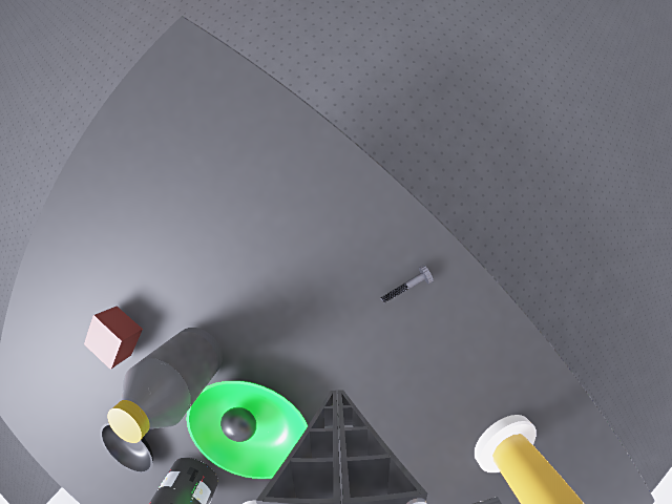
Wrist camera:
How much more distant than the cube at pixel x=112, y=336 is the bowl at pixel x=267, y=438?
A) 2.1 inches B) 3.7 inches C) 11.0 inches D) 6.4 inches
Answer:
A
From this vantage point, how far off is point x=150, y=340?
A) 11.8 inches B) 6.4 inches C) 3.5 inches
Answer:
A
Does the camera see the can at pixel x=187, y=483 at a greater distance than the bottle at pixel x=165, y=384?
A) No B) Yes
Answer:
B
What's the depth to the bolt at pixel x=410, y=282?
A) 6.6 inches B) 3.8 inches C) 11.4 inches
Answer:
C
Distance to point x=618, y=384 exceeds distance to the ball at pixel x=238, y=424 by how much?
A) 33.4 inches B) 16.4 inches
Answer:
A
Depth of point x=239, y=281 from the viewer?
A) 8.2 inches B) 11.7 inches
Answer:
B
